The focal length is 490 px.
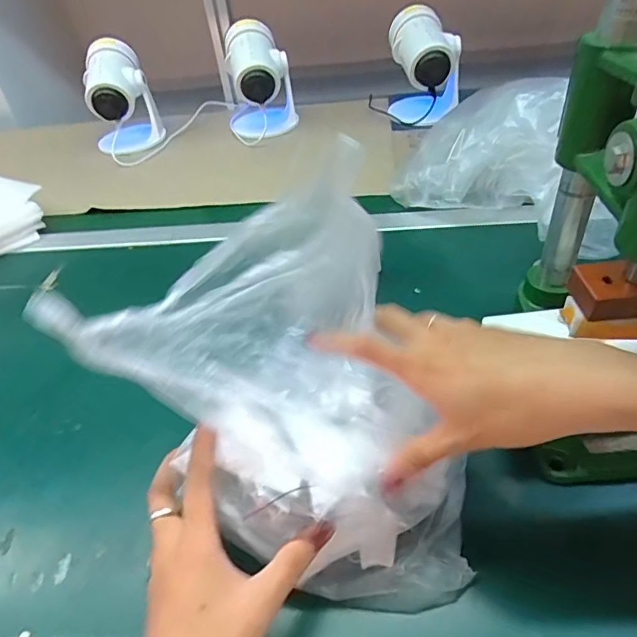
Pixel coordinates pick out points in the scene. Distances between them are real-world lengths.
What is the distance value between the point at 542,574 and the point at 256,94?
0.771 meters

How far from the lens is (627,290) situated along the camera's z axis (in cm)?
30.7

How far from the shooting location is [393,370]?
300mm

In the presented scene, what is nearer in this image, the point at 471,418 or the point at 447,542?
the point at 471,418

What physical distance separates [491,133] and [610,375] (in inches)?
14.99

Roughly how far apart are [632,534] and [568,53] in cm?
156.7

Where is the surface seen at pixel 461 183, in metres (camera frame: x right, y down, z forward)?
(0.166, -0.157, 0.566)

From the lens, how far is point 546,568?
0.316 metres

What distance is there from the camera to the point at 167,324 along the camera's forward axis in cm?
30.2

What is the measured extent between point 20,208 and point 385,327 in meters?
0.586

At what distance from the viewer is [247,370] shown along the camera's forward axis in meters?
0.309

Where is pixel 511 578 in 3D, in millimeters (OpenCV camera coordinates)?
(122, 164, 310)

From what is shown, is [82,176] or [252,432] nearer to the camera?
[252,432]

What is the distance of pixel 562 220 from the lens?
39.8 centimetres

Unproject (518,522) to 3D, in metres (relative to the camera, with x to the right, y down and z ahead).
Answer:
(0.136, 0.139, 0.333)

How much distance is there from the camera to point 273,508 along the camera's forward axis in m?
0.289

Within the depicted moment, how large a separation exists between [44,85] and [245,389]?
1.422 m

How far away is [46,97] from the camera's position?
1.347m

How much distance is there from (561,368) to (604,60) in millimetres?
203

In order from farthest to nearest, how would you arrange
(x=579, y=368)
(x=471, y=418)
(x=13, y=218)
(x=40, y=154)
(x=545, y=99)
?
1. (x=40, y=154)
2. (x=13, y=218)
3. (x=545, y=99)
4. (x=471, y=418)
5. (x=579, y=368)

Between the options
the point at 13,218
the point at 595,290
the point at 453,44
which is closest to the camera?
the point at 595,290

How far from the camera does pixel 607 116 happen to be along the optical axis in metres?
0.320

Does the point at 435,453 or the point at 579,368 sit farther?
the point at 435,453
